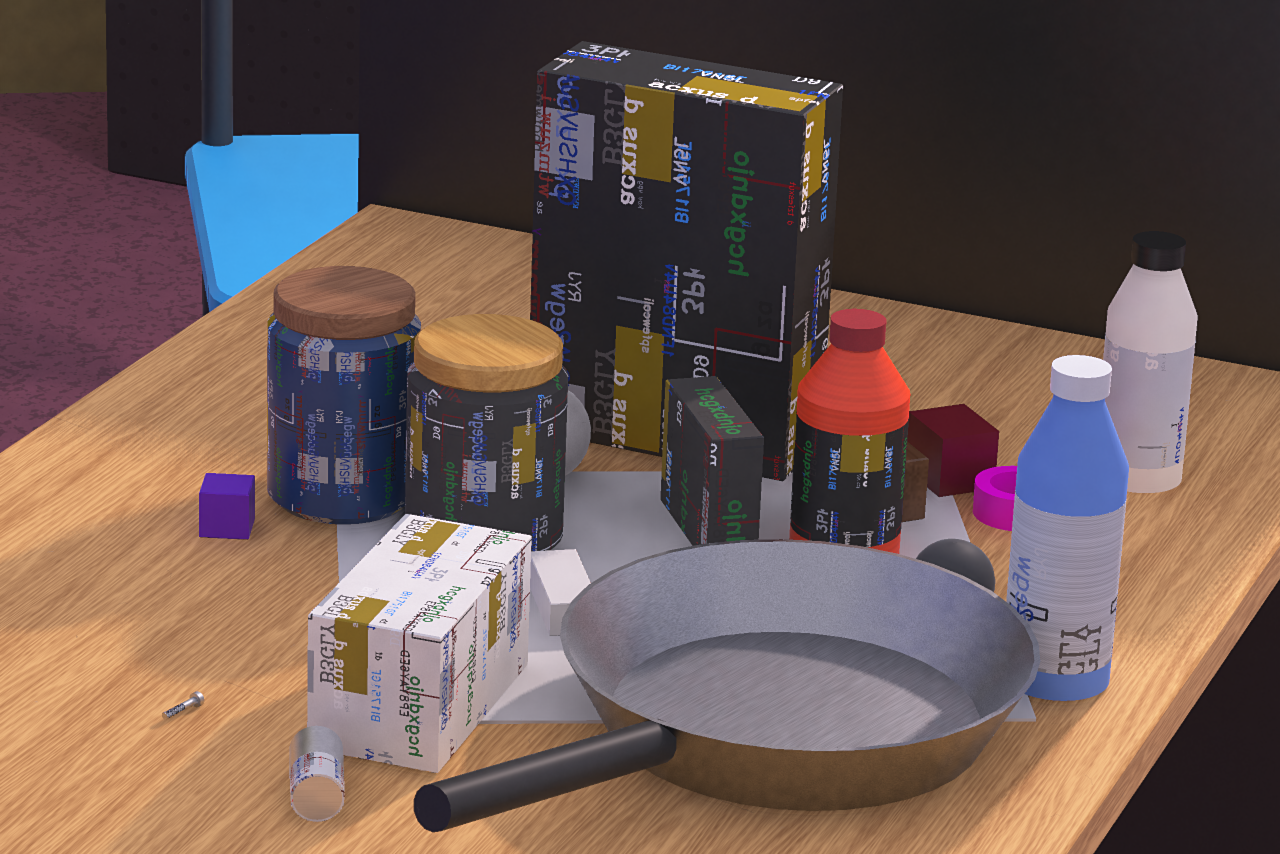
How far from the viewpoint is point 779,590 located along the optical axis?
2.149 m

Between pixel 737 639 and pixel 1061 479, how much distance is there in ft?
0.661

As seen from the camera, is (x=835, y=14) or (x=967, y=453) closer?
(x=967, y=453)

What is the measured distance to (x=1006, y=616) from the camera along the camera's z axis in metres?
2.086

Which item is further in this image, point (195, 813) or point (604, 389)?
point (604, 389)

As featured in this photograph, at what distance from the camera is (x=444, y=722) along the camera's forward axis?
1.991 metres

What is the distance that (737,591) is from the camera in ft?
7.038

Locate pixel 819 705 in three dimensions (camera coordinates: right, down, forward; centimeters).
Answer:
(9.1, 14.1, 206.9)

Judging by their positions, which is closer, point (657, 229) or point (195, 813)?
point (195, 813)

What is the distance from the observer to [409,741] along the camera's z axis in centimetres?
199.3

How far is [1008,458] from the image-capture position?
7.822 ft

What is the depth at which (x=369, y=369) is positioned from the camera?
7.285ft

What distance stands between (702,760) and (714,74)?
500 mm

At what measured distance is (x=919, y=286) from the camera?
2607 millimetres

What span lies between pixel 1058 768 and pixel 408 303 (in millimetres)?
457

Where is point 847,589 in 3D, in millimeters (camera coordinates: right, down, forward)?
(109, 85, 2146)

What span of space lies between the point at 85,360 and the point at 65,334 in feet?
0.258
